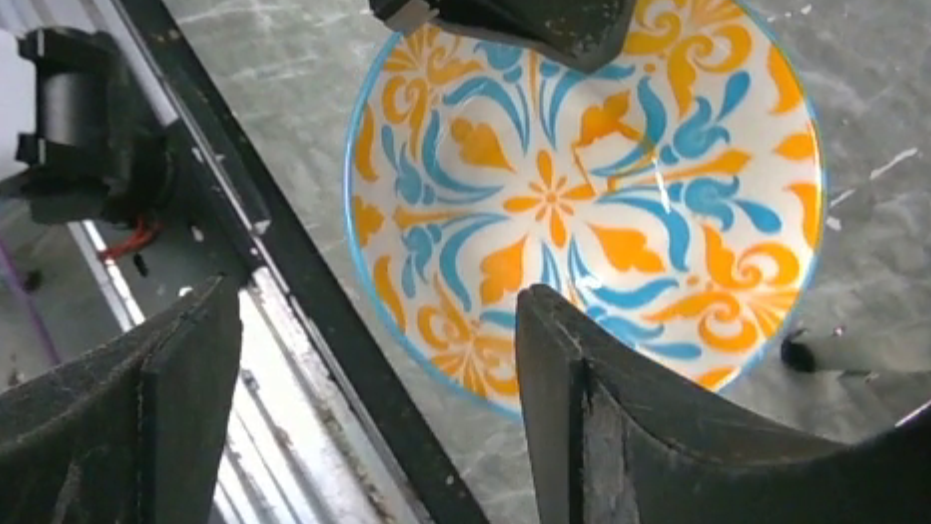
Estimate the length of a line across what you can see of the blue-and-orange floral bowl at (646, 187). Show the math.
Actual size ≈ 12.1 cm
Edges: (360, 271), (816, 134)
Apparent size = √((816 − 360)² + (271 − 134)²) = 476 px
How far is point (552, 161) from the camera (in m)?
0.238
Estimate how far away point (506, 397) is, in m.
0.198
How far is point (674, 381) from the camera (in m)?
0.095
